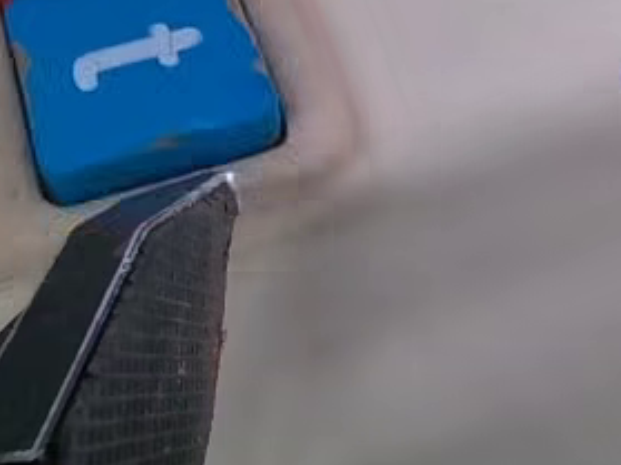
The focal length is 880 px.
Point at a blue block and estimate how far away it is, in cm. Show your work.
Location: (145, 85)
Edges: (26, 103), (255, 46)
Size in the image = sqrt((255 - 26)**2 + (103 - 46)**2) = 236 px
Real size ~ 3.0 cm
Depth = focal length * real size / size in the image = 880 * 3.0 / 236 = 11.2 cm
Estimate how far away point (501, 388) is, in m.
0.108
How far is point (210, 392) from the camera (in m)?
0.091
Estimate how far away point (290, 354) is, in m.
0.107
